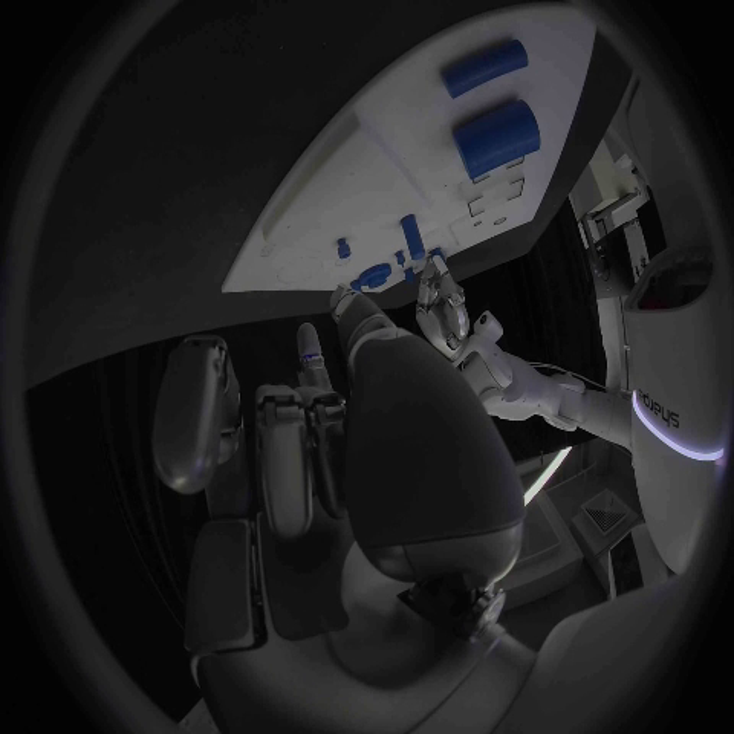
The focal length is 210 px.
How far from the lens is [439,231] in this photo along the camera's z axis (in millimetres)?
272

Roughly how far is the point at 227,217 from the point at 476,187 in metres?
0.235

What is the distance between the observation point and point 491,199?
0.173m

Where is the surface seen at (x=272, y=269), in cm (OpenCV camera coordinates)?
(-10.9, -9.6, 22.9)

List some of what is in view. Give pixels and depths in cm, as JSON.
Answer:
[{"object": "board", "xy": [402, 170], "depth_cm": 13.3}]

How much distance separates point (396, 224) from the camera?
202 millimetres

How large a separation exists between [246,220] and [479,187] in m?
0.225

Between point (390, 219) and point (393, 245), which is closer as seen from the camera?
point (390, 219)

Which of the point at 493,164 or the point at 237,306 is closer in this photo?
the point at 493,164

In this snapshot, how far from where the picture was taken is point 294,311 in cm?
42.8

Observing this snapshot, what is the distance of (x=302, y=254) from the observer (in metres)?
0.224

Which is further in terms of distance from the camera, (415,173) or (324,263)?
(324,263)

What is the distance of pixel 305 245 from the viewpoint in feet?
0.601

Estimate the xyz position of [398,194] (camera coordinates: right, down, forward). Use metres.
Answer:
(0.033, -0.122, 0.156)

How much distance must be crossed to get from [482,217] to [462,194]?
0.085 m

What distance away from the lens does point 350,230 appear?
18.7cm

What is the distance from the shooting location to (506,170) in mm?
133

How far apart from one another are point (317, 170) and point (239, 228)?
0.091 m
